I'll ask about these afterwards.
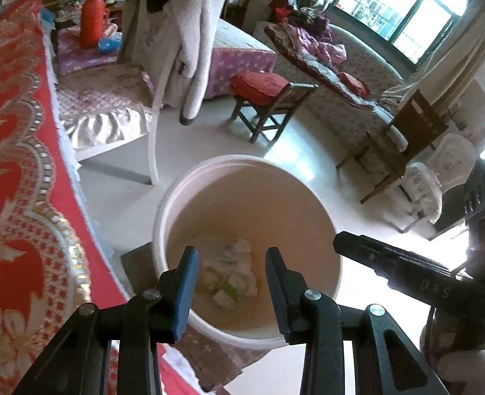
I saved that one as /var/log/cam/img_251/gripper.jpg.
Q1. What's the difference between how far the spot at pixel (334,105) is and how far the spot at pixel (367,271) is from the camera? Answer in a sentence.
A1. With the spot at pixel (367,271) set to zero depth, the spot at pixel (334,105) sits at 0.58 metres.

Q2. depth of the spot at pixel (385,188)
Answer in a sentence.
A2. The depth at the spot at pixel (385,188) is 1.51 metres.

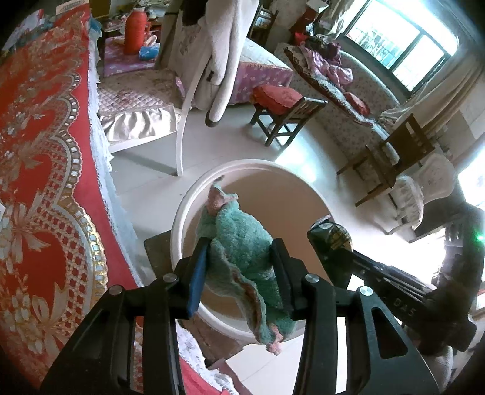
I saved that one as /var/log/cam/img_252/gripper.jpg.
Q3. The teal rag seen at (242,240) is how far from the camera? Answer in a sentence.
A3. The teal rag seen at (242,240) sits 0.11 metres from the camera.

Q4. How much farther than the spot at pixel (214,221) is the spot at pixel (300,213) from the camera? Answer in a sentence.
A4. Relative to the spot at pixel (214,221), the spot at pixel (300,213) is further back by 0.21 metres.

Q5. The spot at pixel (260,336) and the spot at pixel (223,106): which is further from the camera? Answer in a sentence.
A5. Looking at the spot at pixel (260,336) and the spot at pixel (223,106), the one further back is the spot at pixel (223,106).

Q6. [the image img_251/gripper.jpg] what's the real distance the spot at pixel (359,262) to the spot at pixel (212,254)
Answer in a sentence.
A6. A string stretched from the spot at pixel (359,262) to the spot at pixel (212,254) would measure 0.37 metres.

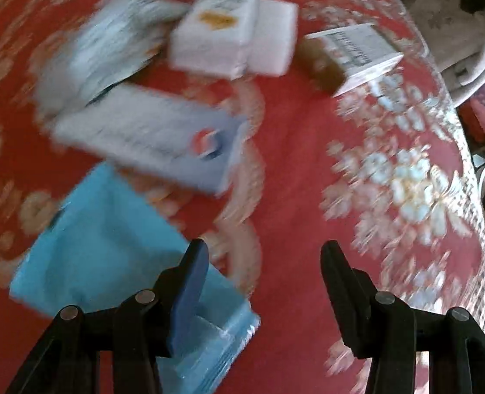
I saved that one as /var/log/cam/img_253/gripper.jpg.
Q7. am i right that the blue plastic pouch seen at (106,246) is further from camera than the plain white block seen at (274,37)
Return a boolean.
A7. False

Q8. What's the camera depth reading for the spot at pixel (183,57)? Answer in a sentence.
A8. Relative to the camera, the spot at pixel (183,57) sits at a depth of 0.16 metres.

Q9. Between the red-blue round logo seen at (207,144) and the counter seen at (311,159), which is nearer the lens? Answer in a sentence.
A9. Between the counter seen at (311,159) and the red-blue round logo seen at (207,144), the one more in the foreground is the red-blue round logo.

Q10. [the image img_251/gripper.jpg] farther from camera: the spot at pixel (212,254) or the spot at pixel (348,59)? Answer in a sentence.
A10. Checking the spot at pixel (212,254) against the spot at pixel (348,59), the farther from the camera turns out to be the spot at pixel (348,59).

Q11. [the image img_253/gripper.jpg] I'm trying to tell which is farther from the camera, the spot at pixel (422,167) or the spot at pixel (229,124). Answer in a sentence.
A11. Of the pair the spot at pixel (422,167) and the spot at pixel (229,124), the one farther out is the spot at pixel (422,167).

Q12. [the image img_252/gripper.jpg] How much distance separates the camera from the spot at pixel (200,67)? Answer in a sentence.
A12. Along the camera's viewing axis, the spot at pixel (200,67) is 0.48 metres out.

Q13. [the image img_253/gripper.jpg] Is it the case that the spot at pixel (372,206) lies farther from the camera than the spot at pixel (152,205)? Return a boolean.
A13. True

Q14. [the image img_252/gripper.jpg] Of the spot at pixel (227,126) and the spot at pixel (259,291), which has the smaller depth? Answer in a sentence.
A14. Of the spot at pixel (227,126) and the spot at pixel (259,291), the shallower in depth is the spot at pixel (259,291).

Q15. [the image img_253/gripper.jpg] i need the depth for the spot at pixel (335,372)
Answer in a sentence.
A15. Along the camera's viewing axis, the spot at pixel (335,372) is 0.14 metres out.

